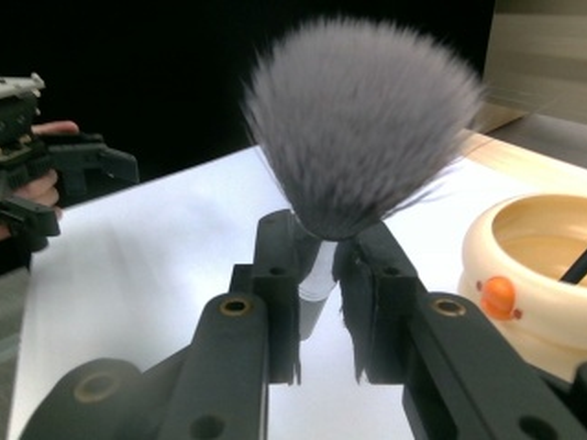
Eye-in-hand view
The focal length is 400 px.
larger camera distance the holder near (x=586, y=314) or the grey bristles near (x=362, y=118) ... holder
